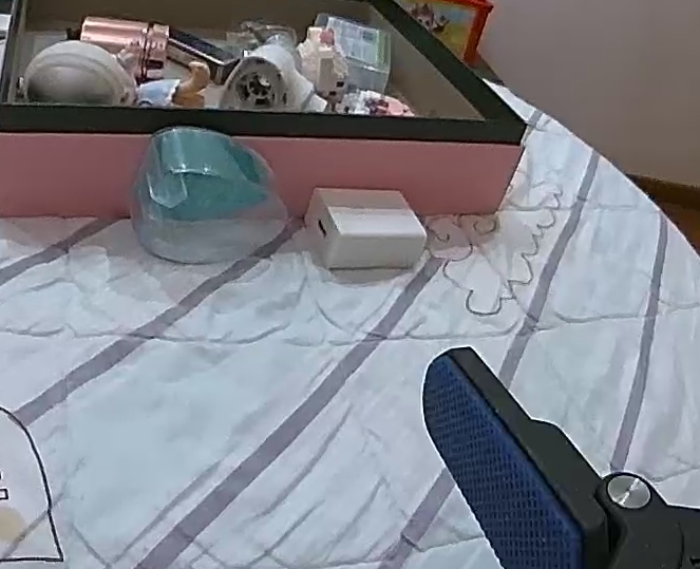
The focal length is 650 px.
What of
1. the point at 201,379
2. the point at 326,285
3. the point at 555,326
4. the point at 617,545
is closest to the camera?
the point at 617,545

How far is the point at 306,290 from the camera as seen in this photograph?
29.1 centimetres

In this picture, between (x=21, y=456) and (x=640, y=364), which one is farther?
(x=640, y=364)

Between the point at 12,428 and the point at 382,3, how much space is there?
0.417 metres

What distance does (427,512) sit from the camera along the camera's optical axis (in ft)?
0.733

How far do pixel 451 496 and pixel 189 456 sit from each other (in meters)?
0.096

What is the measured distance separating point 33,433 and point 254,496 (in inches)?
3.01

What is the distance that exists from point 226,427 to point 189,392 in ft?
0.064

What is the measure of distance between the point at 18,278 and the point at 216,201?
0.290 ft

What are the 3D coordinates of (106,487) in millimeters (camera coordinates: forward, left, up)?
(192, 73, -67)

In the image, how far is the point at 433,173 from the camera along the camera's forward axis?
34.4 cm

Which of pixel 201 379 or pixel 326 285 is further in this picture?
pixel 326 285

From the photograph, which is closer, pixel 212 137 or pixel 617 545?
pixel 617 545

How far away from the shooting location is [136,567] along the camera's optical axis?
17.6 centimetres

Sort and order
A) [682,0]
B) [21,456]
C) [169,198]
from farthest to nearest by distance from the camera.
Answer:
1. [682,0]
2. [169,198]
3. [21,456]

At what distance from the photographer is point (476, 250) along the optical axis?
354 millimetres

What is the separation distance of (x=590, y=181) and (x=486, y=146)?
147 mm

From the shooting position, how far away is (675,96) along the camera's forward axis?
1914 millimetres

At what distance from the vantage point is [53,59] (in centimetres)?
24.9

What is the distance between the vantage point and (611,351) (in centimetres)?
32.0

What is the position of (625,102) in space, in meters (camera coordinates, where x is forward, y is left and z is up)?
(1.888, -0.906, 0.511)

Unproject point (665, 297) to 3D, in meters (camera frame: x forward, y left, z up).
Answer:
(0.370, -0.198, -0.016)

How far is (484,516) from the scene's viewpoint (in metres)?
0.099
